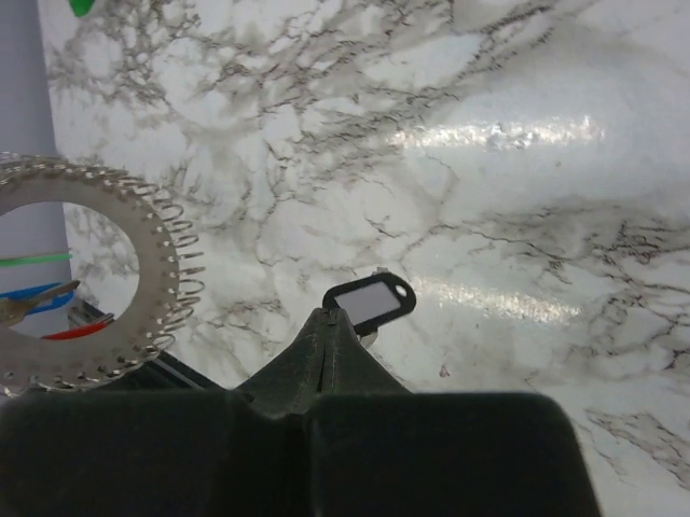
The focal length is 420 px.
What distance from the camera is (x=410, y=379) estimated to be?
0.923 feet

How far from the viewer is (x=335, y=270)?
0.31 m

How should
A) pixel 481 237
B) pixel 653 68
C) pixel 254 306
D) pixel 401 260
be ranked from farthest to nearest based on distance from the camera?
pixel 254 306 → pixel 401 260 → pixel 481 237 → pixel 653 68

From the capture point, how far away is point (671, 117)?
17.3 cm

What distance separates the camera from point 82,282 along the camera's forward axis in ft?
2.24

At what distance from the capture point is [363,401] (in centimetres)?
3.4

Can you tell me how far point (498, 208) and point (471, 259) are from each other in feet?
0.11

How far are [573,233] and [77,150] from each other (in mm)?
658

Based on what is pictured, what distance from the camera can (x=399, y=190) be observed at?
264 mm

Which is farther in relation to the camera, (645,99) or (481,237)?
(481,237)

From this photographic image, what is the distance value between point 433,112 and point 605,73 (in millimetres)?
86

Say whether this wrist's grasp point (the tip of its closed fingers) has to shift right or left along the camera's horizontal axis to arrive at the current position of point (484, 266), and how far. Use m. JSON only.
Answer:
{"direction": "right", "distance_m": 0.082}

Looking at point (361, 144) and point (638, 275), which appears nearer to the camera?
point (638, 275)

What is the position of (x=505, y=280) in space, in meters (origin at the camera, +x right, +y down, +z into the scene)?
(0.085, 0.011, 0.229)

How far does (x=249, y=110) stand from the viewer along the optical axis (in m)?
0.34

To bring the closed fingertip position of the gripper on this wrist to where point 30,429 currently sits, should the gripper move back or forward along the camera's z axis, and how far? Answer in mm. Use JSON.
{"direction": "back", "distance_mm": 117}

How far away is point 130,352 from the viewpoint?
0.26m

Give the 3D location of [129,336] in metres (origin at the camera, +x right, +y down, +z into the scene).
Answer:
(-0.135, 0.047, 0.260)

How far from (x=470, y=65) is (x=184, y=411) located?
0.24m

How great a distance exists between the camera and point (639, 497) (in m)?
0.20

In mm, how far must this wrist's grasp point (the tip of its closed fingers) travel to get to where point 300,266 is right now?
188

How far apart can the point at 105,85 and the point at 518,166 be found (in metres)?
0.51

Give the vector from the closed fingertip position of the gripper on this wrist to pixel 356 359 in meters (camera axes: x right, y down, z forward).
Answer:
(0.008, 0.003, -0.054)

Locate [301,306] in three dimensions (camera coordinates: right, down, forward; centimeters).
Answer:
(-3.7, 3.7, 34.0)

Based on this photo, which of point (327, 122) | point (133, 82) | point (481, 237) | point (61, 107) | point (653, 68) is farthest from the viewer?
point (61, 107)

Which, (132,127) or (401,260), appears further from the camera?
(132,127)
